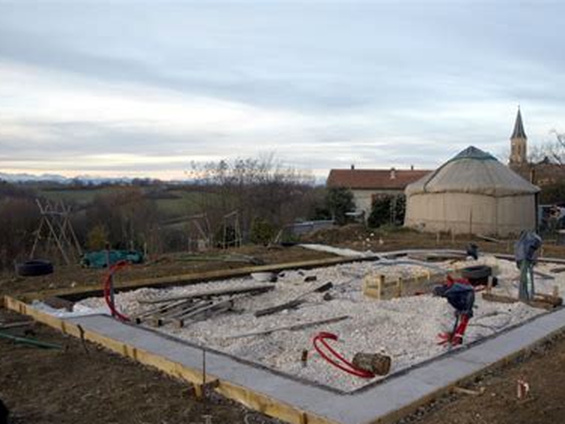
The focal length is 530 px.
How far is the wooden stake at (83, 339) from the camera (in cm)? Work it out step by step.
Opposite edges: (78, 324), (87, 354)
Physical span: about 31.4 cm
Span in the image = sqrt((87 - 78)^2 + (354 - 324)^2) = 31 px
Distance from the camera = focal length * physical span / span in the image = 530 * 31.4 / 31 = 536.8 cm
